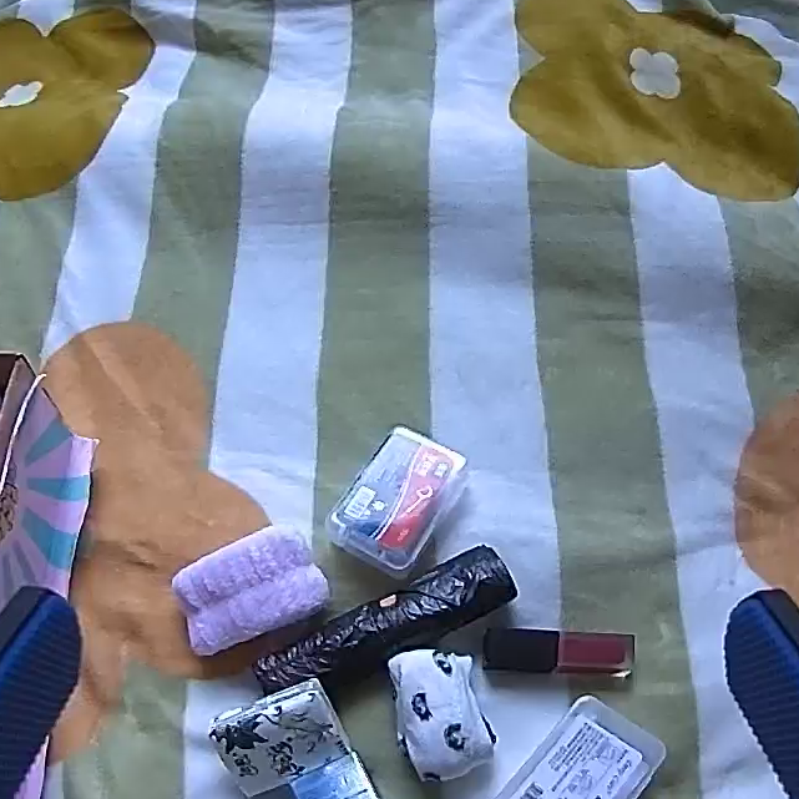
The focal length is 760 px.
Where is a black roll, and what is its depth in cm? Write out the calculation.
Location: (385, 617)
Edge pixels: (261, 692), (508, 568)
Size in the image = sqrt((508 - 261)^2 + (692 - 568)^2) = 276 px
Physical size: about 14.8 cm
Depth = focal length * physical size / size in the image = 760 * 14.8 / 276 = 40.8 cm
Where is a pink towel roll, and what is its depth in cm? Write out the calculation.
Location: (251, 593)
Edge pixels: (232, 542), (266, 635)
Size in the image = sqrt((266 - 232)^2 + (635 - 542)^2) = 99 px
Physical size: about 5.2 cm
Depth = focal length * physical size / size in the image = 760 * 5.2 / 99 = 39.9 cm
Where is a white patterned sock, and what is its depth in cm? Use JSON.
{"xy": [440, 713], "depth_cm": 35.2}
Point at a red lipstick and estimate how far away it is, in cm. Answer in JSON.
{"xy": [559, 651], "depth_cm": 38.6}
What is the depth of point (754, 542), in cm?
42.6
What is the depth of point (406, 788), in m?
0.361
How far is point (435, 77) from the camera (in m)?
0.597
